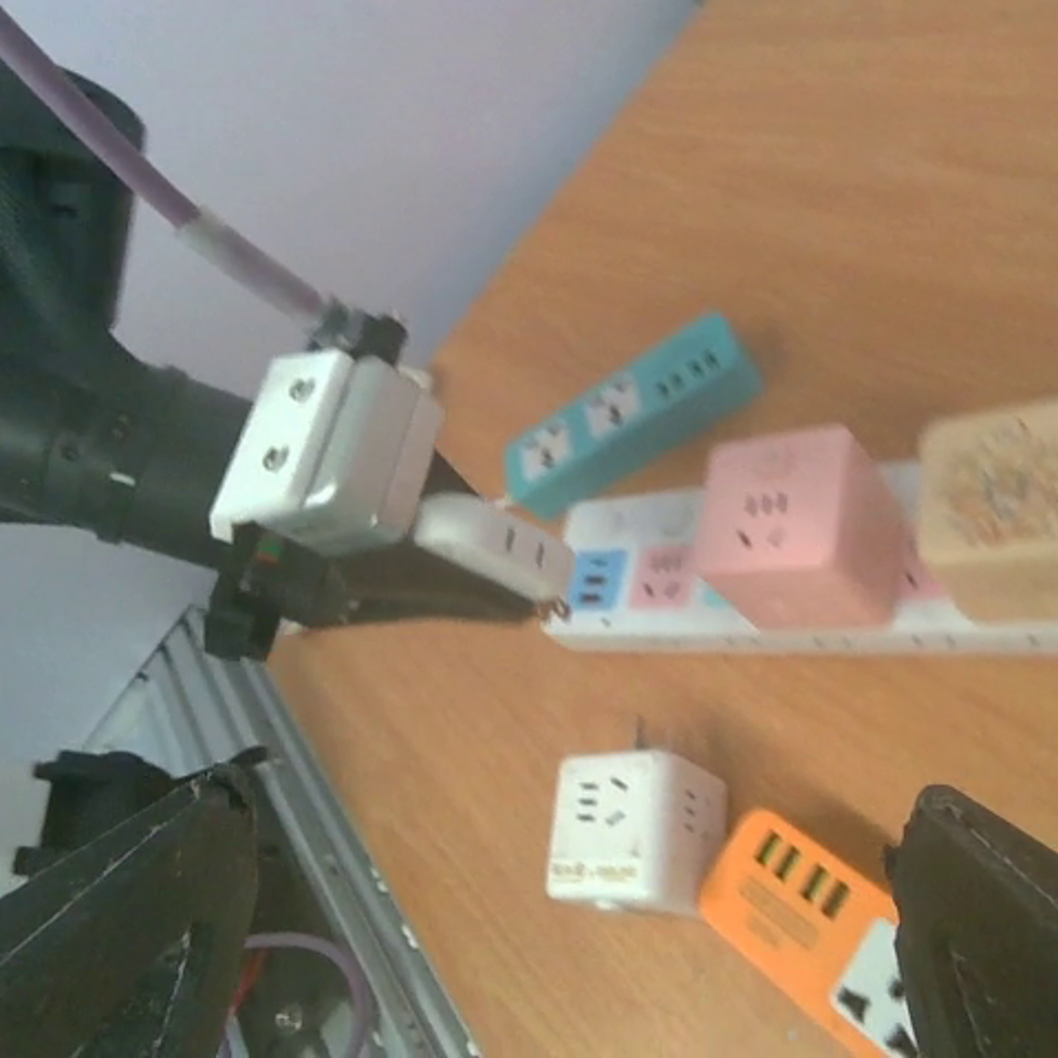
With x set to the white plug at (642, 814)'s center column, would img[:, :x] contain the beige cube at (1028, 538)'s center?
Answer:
No
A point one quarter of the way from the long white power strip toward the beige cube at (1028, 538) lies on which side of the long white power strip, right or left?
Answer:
Right
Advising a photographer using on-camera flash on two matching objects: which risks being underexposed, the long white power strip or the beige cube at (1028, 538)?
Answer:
The long white power strip
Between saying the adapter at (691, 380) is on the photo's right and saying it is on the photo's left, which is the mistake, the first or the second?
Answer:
The second
